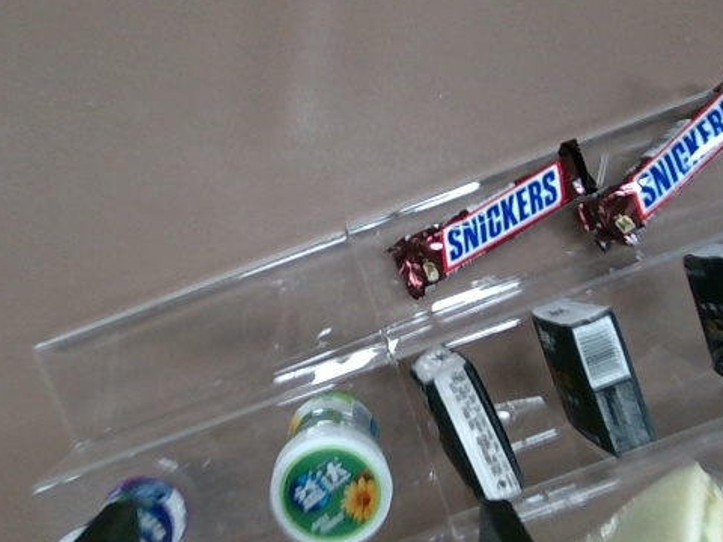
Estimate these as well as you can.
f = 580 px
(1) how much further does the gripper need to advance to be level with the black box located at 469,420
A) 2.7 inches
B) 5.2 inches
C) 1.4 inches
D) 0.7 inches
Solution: B
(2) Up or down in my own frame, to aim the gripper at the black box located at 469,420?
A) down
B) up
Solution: A
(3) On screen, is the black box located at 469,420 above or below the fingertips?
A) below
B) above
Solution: B
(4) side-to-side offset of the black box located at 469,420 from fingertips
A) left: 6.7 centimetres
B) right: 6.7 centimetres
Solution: B
